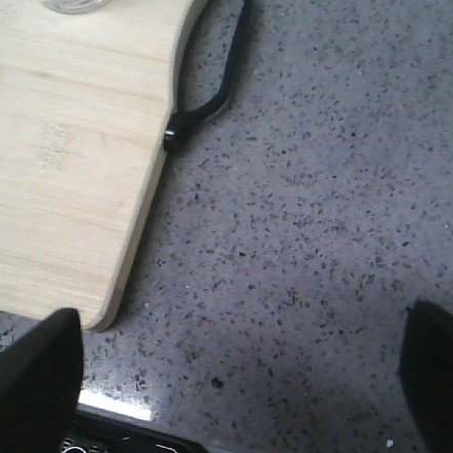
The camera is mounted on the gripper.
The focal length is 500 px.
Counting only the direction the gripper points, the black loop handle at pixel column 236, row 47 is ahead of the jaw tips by 148 millimetres.
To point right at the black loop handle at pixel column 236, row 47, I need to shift 4 millimetres left and 56 millimetres up.
